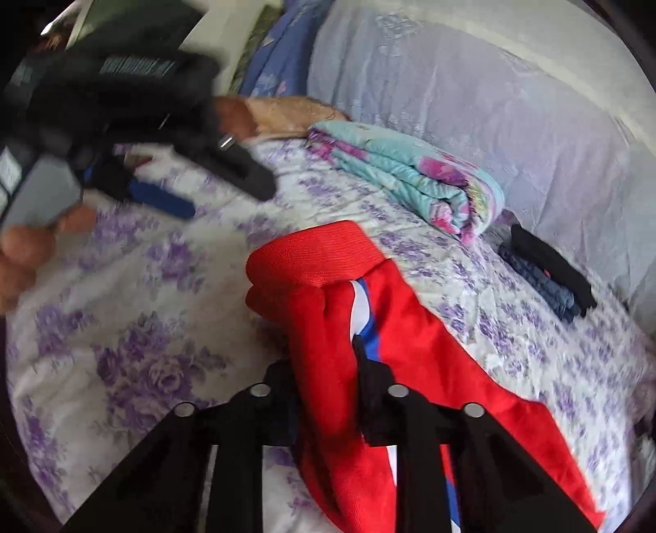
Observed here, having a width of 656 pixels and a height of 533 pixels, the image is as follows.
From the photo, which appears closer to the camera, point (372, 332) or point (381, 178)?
point (372, 332)

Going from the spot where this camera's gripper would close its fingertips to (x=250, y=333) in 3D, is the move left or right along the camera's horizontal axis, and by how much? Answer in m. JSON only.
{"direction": "left", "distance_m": 0.048}

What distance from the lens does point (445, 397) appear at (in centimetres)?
14.5

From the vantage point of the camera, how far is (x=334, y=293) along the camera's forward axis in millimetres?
115

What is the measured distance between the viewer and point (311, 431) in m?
0.08

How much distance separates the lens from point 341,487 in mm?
70

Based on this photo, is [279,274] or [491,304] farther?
[491,304]

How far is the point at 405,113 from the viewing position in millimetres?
704

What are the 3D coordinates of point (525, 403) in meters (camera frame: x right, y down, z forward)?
(0.174, 0.109, 0.154)

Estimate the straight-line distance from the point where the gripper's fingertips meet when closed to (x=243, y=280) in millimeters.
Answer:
86

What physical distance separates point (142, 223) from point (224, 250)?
0.09 m

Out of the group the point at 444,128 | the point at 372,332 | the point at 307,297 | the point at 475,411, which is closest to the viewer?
the point at 475,411

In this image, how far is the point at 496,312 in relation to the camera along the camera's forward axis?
0.949 ft

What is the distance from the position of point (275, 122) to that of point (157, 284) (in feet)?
1.73

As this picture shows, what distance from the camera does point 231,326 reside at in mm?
142

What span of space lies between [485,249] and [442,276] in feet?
0.94

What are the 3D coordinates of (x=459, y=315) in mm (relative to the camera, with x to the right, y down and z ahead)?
(135, 36, 237)

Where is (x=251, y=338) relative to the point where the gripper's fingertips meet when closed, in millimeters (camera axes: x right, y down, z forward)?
(-47, -3, 13)

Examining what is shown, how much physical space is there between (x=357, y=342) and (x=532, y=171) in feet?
2.70

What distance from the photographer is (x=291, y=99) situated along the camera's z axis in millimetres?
646

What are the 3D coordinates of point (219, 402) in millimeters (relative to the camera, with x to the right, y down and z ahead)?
(-54, 59, 105)

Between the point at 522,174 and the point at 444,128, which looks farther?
the point at 444,128

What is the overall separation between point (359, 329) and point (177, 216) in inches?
6.17

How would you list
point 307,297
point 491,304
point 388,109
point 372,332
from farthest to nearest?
point 388,109 → point 491,304 → point 372,332 → point 307,297

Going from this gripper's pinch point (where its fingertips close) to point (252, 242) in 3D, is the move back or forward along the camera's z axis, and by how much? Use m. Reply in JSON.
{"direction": "forward", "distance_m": 0.083}

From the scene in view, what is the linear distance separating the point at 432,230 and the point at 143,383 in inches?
16.69

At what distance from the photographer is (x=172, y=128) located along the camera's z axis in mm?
60
